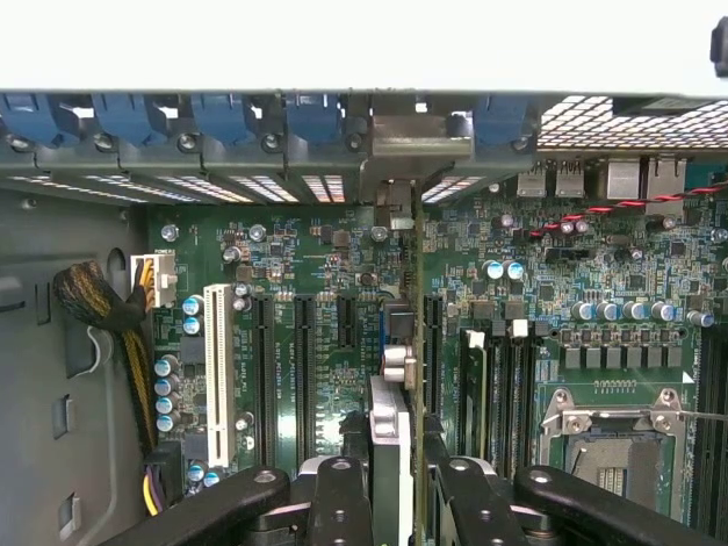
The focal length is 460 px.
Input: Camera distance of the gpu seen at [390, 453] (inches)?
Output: 5in.
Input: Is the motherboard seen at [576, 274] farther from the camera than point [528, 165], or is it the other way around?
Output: The motherboard seen at [576, 274].
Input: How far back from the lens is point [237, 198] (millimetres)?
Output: 186mm.
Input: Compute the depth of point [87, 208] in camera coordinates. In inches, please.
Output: 7in.
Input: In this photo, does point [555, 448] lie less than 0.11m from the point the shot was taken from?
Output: No.
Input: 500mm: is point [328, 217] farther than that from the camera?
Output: No.
